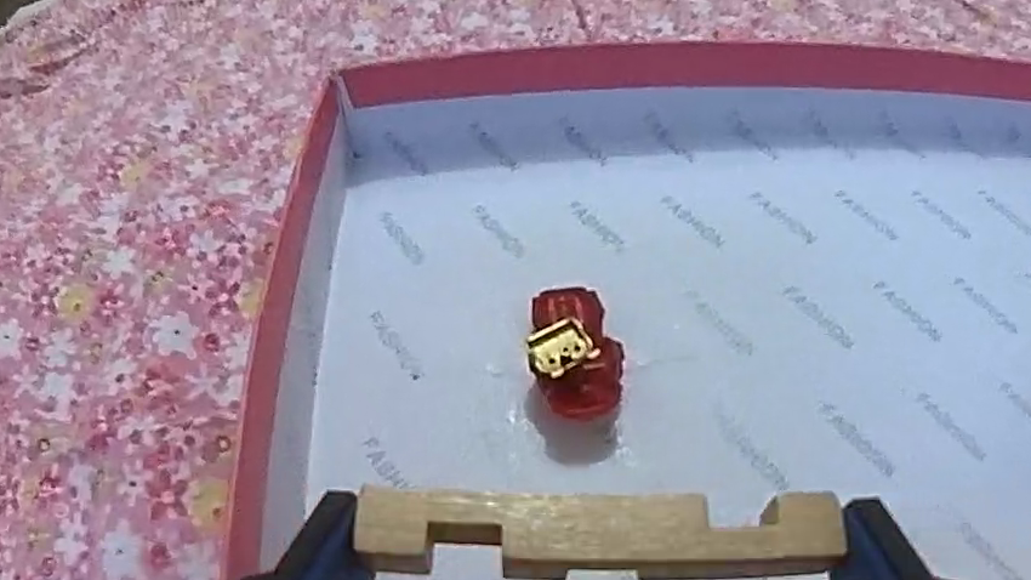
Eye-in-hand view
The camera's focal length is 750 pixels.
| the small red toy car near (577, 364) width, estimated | 2.1 cm |
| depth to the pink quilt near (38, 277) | 18.4 cm |
